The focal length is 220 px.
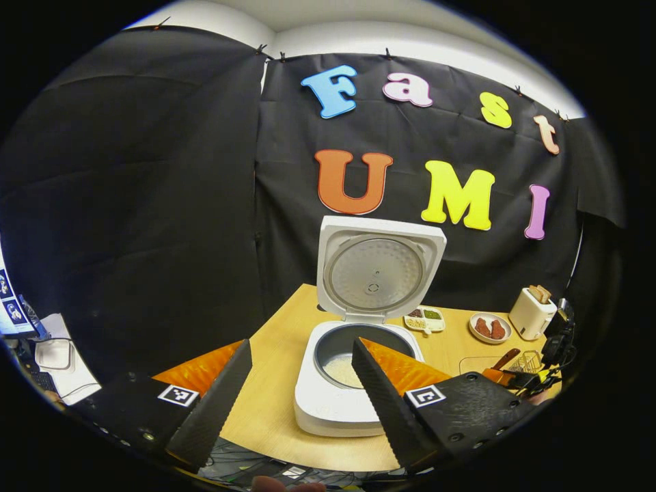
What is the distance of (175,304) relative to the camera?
64.4 centimetres

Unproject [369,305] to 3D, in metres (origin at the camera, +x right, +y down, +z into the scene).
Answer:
(0.085, 0.135, 0.423)

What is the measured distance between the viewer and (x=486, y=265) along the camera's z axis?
0.766 m

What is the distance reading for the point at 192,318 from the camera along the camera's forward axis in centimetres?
71.1

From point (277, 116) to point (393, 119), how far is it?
1.607 ft

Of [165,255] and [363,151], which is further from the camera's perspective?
[363,151]

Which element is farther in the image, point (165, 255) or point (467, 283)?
point (467, 283)

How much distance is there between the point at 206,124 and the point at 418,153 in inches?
32.23

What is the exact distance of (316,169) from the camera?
0.823m

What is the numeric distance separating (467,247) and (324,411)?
865 mm

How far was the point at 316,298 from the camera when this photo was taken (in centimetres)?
76.5

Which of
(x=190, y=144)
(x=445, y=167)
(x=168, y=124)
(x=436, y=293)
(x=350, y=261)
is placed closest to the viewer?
(x=350, y=261)

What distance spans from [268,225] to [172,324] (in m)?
0.634

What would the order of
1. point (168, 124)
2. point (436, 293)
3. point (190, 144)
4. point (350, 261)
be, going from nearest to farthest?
point (350, 261) < point (168, 124) < point (190, 144) < point (436, 293)

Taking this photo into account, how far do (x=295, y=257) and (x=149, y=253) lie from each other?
0.594m

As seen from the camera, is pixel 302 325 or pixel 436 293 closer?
pixel 302 325

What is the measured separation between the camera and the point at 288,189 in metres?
0.853

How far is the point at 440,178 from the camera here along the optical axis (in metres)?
0.752

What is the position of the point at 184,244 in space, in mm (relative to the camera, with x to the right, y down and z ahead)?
(-505, -10, 649)

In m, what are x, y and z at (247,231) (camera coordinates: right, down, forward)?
(-0.344, -0.073, 0.891)

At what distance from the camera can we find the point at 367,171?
793 mm

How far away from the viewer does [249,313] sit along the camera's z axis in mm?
980

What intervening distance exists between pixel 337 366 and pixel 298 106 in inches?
41.18
